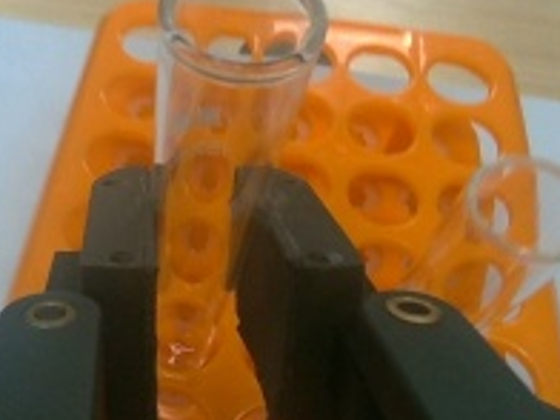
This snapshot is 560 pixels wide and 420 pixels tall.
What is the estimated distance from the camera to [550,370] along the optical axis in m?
0.145

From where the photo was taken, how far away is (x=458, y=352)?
0.071m

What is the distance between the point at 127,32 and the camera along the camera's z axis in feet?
0.608

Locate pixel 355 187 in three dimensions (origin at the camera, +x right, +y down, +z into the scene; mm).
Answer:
(18, -6, 168)

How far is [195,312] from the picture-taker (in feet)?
0.327

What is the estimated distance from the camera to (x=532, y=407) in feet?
0.207

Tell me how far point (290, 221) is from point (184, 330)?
0.030 metres

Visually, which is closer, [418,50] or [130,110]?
[130,110]

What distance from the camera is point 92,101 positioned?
0.166m

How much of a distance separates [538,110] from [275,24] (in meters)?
0.213

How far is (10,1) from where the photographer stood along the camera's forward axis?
280 mm

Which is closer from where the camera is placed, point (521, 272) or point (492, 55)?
point (521, 272)

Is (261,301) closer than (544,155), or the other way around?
(261,301)

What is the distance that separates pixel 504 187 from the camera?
0.524 feet

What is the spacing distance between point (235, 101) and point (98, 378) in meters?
0.033

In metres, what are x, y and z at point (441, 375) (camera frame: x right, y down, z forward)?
(0.016, 0.017, 0.066)

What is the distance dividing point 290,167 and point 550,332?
0.070 meters
